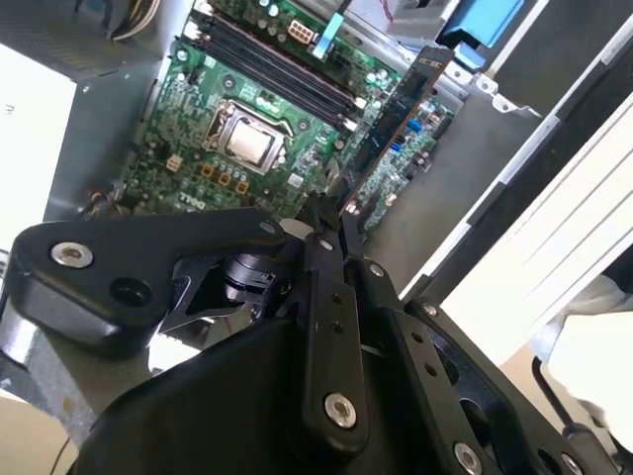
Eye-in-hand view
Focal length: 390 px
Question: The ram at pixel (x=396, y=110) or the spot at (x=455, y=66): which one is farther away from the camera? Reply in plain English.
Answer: Comparing the spot at (x=455, y=66) and the ram at pixel (x=396, y=110), the more distant object is the spot at (x=455, y=66).

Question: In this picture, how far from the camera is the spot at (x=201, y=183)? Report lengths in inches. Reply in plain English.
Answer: Measured from the camera, the spot at (x=201, y=183) is 15.3 inches away.

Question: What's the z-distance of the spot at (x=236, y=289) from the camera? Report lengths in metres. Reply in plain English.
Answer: The camera sees the spot at (x=236, y=289) at a depth of 0.107 metres.

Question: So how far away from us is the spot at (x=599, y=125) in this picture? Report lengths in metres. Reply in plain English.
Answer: The spot at (x=599, y=125) has a depth from the camera of 0.212 metres.

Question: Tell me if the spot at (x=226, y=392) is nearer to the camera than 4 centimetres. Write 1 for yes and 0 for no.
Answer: 0

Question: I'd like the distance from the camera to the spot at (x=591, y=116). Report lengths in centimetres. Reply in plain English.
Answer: In camera coordinates, the spot at (x=591, y=116) has a depth of 21.2 centimetres.

